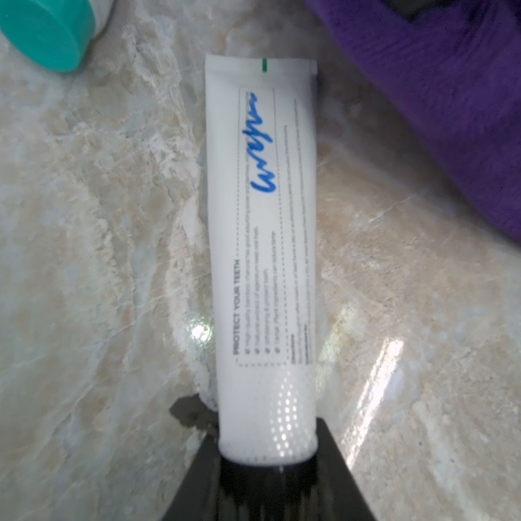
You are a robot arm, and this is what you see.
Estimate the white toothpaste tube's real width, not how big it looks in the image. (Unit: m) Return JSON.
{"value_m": 0.036}

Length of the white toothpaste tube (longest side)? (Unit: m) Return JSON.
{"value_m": 0.139}

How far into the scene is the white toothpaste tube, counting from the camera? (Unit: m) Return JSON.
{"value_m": 0.098}

